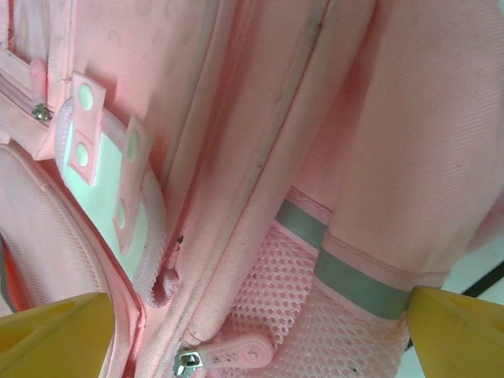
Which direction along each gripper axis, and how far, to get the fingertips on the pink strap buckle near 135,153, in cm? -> 4.8 cm to the left, 3.1 cm up, 4.9 cm forward.
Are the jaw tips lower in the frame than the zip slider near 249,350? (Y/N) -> N.
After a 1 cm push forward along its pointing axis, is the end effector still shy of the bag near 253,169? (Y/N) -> Y.
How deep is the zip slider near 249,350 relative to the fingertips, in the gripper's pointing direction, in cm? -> 1.0 cm.
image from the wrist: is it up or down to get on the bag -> Up.
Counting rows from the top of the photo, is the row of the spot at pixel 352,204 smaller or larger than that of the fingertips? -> Smaller.
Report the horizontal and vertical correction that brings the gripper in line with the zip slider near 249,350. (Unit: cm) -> 0.3 cm to the left, 3.3 cm down.
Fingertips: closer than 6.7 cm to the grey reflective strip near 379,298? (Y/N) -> Y.
